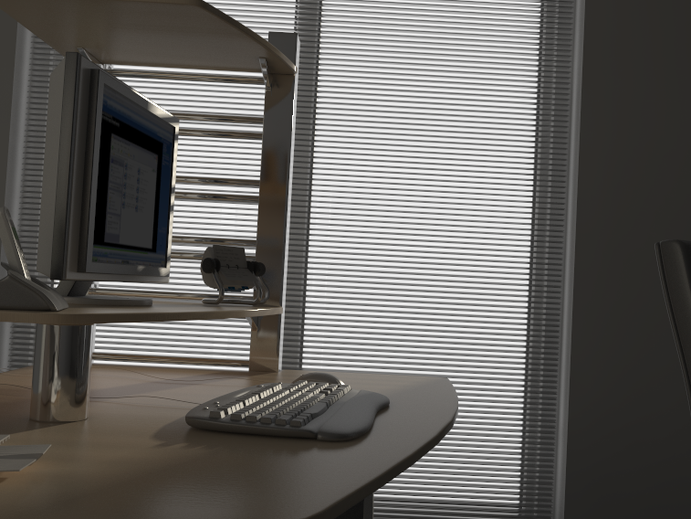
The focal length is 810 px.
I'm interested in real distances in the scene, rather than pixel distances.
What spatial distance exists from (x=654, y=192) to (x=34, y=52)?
2.28 m

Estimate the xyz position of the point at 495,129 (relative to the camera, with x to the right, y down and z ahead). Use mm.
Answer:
(546, -475, 2926)

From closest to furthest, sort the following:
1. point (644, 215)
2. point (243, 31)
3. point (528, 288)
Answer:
point (243, 31) < point (644, 215) < point (528, 288)

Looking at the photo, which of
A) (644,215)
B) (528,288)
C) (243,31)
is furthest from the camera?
(528,288)

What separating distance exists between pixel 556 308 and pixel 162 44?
5.61 feet

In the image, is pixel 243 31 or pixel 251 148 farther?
pixel 251 148

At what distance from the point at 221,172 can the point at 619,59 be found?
1.50 meters

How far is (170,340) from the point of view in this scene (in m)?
2.90

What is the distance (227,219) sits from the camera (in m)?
2.91

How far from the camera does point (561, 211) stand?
296 cm

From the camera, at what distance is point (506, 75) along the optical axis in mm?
2931

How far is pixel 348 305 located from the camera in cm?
302

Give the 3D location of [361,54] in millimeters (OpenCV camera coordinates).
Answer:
(59, -773, 3046)

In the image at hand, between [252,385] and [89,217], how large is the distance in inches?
20.2

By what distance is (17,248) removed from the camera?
1224 mm

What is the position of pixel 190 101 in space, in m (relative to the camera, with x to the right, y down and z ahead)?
(-0.56, -0.57, 2.96)

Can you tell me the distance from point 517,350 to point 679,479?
27.9 inches

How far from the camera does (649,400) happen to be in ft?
9.14

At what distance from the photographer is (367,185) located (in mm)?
3029

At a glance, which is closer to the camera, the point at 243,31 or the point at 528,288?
the point at 243,31

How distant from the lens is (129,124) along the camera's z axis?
154 cm

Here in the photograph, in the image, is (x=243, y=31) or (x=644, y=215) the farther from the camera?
(x=644, y=215)

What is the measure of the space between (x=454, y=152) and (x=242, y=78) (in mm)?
1198
